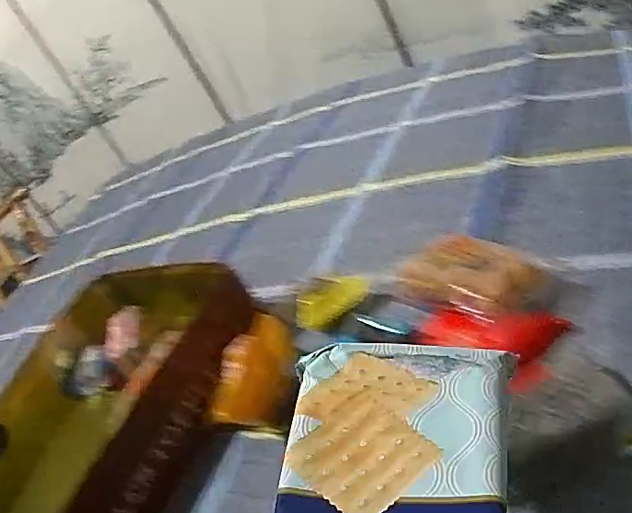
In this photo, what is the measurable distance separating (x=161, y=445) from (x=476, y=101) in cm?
38.5

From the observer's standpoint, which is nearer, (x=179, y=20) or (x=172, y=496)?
(x=172, y=496)

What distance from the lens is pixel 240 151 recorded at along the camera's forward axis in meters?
0.669

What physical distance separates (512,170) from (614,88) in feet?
0.467

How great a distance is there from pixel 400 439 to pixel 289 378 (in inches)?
5.92

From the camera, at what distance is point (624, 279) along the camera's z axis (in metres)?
0.243

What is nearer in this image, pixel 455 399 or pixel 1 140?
pixel 455 399

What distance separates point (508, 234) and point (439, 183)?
0.092 meters

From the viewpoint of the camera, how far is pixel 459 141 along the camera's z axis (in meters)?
0.429

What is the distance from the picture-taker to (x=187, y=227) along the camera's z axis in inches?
21.72

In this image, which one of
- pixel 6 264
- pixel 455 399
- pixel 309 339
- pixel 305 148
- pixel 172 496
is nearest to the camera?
pixel 455 399

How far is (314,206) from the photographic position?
44.8cm

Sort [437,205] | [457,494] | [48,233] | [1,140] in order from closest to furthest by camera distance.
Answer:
[457,494]
[437,205]
[1,140]
[48,233]

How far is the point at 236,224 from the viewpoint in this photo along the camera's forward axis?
0.495 metres

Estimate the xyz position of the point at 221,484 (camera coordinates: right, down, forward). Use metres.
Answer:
(-0.049, 0.110, 0.261)

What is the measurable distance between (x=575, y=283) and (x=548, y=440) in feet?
0.359

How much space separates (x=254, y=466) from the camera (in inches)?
10.23

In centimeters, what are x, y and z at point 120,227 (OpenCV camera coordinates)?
(-24.2, -4.5, 68.0)

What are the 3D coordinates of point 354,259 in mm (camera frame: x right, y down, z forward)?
(24, 2, 362)

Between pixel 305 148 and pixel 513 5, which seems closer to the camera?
pixel 305 148

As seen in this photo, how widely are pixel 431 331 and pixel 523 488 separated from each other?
0.092m

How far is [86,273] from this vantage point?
616 millimetres

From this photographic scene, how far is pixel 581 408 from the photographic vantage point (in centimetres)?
17.3
